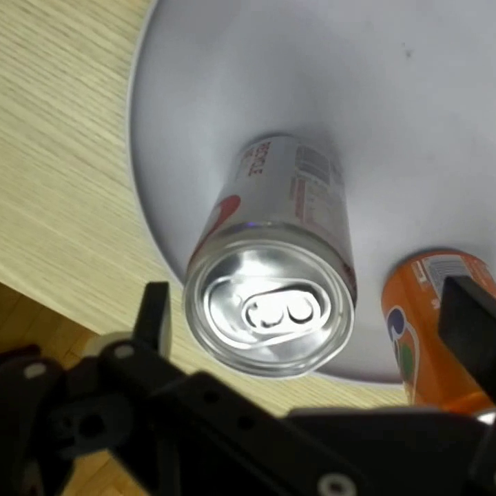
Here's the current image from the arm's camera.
- Could you tell me whether the silver can at (269, 297) would fit into a gap 10 centimetres wide?
A) Yes B) No
- A) Yes
- how far away is the orange can at (441, 384) from the camera in this shot
A) 12.2 centimetres B) 18.8 centimetres C) 29.0 centimetres D) 7.9 centimetres
- B) 18.8 centimetres
- The silver can at (269, 297) is how far from the round grey plate at (471, 98)?
A) 13.8 centimetres B) 7.4 centimetres
- A) 13.8 centimetres
- Work out how far the silver can at (269, 297) is from the camera's viewpoint.
A) 7.2 centimetres B) 15.6 centimetres
- B) 15.6 centimetres
